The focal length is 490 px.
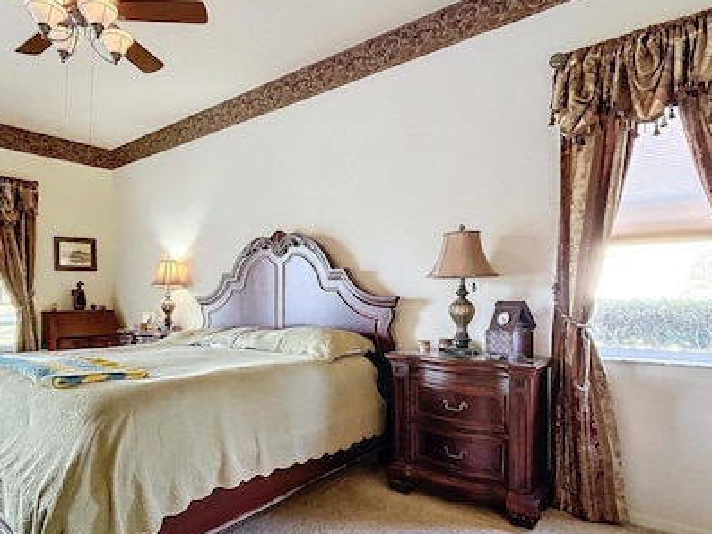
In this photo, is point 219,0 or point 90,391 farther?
point 219,0

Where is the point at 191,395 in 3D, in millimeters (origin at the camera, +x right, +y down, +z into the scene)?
(-726, 561, 2021)

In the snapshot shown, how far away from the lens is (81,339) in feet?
16.4

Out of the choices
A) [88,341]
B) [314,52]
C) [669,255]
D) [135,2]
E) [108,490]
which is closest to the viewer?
[108,490]

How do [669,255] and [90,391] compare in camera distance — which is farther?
[669,255]

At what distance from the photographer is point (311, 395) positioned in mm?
2664

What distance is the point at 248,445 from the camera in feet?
7.30

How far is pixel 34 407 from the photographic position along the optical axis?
6.25ft

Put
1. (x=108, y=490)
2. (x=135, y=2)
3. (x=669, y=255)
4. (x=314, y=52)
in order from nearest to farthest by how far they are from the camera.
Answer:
1. (x=108, y=490)
2. (x=135, y=2)
3. (x=669, y=255)
4. (x=314, y=52)

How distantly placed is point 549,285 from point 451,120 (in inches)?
47.4

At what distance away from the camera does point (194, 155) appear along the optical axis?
15.6ft

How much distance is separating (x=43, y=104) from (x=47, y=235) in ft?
4.74

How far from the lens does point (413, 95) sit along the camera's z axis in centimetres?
347

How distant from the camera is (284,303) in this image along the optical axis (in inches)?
155

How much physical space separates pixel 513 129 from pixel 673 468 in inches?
76.8

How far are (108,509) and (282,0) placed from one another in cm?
288

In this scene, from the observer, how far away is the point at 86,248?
5321 mm

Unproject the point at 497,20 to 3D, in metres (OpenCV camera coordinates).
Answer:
(0.80, -1.45, 3.18)

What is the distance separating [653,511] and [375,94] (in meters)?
2.97

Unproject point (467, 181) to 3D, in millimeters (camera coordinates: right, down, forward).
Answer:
(655, -515, 3222)

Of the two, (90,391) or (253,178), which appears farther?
(253,178)

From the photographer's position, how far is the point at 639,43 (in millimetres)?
2656

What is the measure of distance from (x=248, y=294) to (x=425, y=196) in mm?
1747
